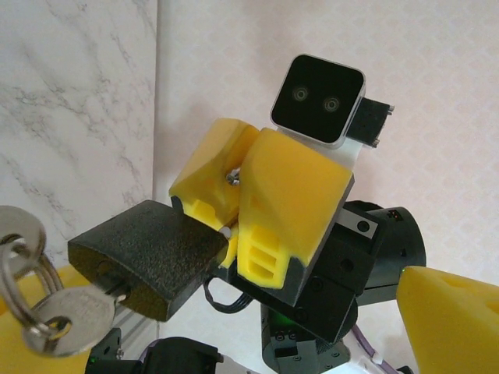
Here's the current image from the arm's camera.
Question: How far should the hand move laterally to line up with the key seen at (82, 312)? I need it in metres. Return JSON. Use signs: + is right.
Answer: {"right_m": -0.038}

